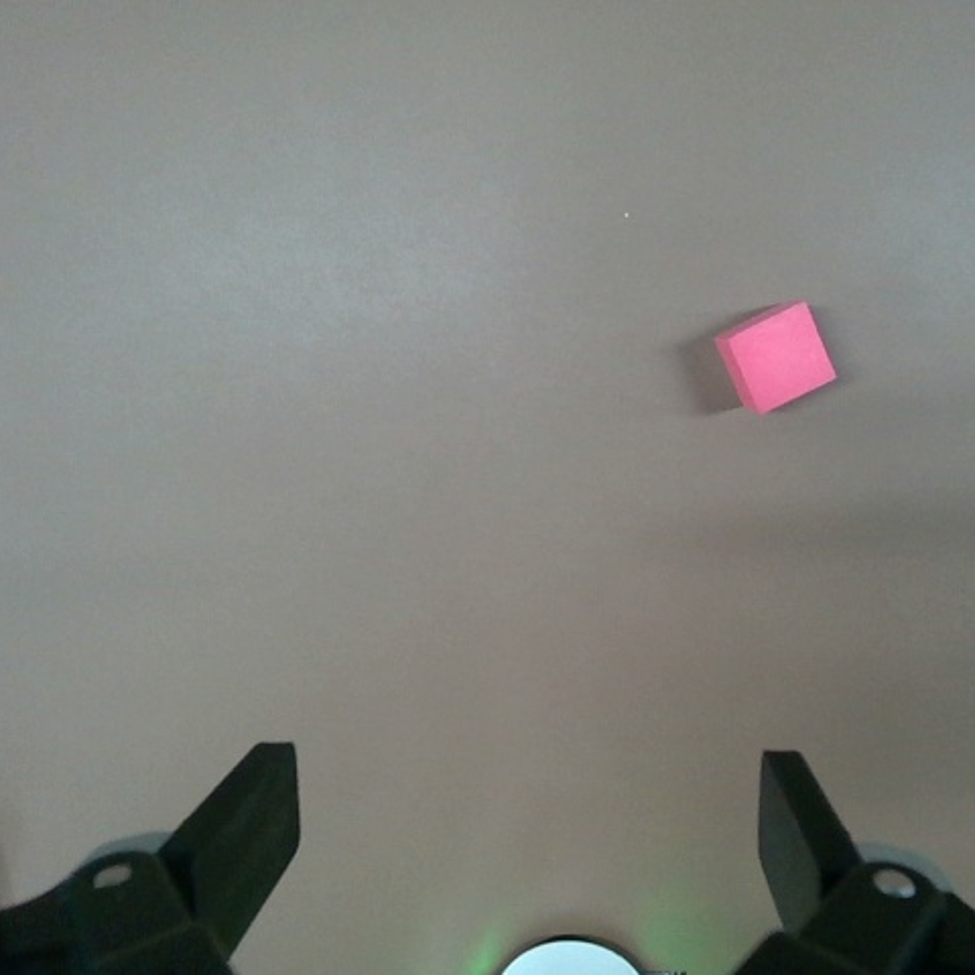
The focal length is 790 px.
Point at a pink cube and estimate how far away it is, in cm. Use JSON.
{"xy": [772, 354], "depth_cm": 54.8}
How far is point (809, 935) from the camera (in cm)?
9.1
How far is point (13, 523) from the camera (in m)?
0.650
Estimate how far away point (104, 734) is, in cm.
69.1
